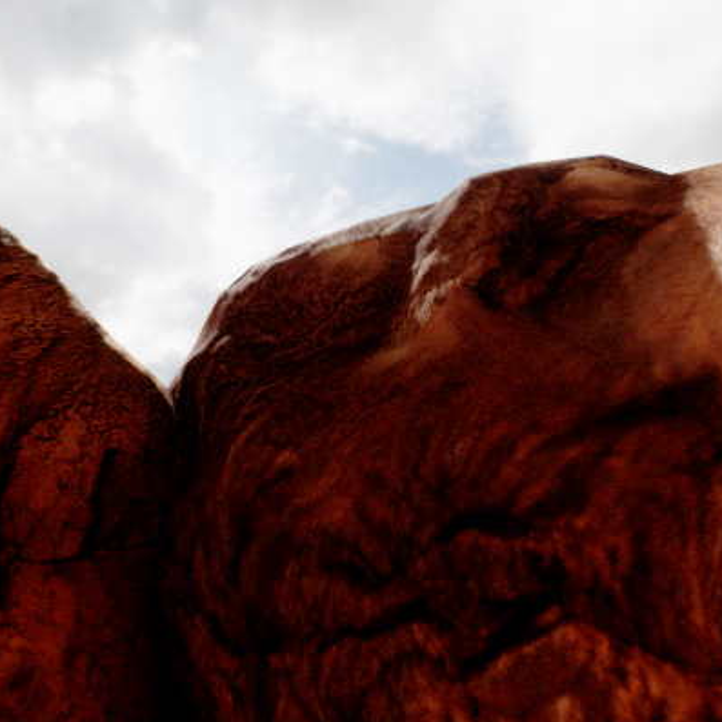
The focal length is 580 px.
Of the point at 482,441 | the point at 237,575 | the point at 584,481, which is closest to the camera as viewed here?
the point at 584,481

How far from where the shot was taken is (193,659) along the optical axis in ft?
32.2

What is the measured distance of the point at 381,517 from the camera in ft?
24.0

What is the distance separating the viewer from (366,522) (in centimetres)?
745

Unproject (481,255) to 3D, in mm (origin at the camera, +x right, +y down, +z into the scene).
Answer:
(1736, -1581, 8489)

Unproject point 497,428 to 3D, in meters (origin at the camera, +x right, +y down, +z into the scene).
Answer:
(1.50, 0.71, 6.66)

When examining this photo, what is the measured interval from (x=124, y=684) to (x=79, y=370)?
5.43m

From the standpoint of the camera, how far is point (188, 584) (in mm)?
10168

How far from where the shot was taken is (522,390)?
6964mm

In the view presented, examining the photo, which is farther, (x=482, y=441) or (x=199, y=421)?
(x=199, y=421)

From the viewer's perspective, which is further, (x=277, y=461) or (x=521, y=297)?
(x=277, y=461)

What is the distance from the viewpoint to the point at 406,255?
411 inches

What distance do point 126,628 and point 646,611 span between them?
338 inches

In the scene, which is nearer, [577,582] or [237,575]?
[577,582]

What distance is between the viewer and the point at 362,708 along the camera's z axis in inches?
260

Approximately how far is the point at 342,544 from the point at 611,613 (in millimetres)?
3372

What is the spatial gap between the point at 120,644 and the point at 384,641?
566 cm

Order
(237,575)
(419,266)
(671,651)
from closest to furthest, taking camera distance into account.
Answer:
1. (671,651)
2. (237,575)
3. (419,266)

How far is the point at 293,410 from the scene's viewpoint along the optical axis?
9.58 metres

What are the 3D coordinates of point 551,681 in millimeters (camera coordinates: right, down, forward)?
(1578, 2636, 5256)

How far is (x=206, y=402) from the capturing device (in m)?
11.8

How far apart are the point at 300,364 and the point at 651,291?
19.5 ft

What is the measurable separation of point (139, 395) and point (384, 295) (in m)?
5.62
